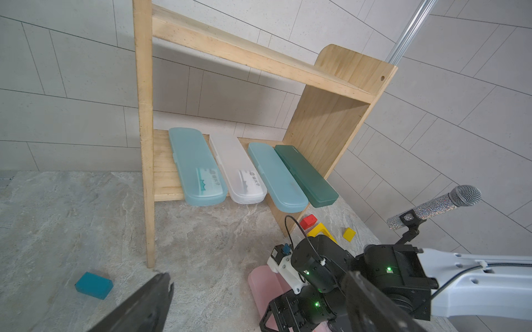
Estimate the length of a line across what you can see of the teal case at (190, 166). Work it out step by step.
Physical span ≈ 7.1 cm
Edge pixels: (177, 170), (214, 160)
Span in pixels = √((214 − 177)² + (170 − 160)²) = 38 px
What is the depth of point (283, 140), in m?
0.58
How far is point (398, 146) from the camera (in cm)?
71.5
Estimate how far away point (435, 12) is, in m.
0.61
